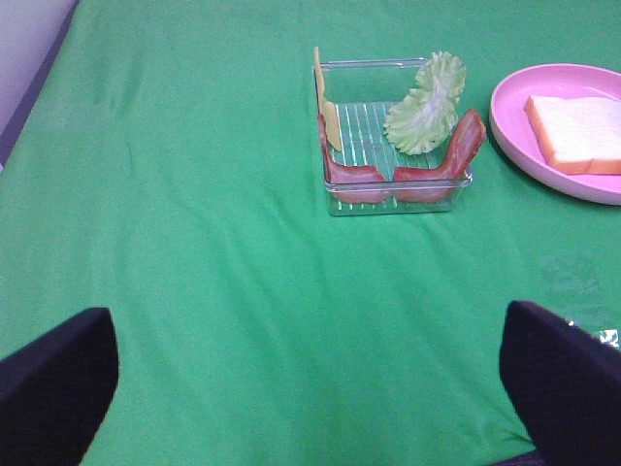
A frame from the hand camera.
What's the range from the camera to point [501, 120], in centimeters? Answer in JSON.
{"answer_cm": 53.3}
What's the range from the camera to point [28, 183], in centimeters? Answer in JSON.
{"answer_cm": 48.6}
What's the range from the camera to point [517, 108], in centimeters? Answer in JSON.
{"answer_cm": 55.5}
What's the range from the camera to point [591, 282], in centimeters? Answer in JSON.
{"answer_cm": 41.5}
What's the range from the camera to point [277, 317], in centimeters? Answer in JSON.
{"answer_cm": 39.2}
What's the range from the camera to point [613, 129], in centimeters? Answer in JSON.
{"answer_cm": 49.8}
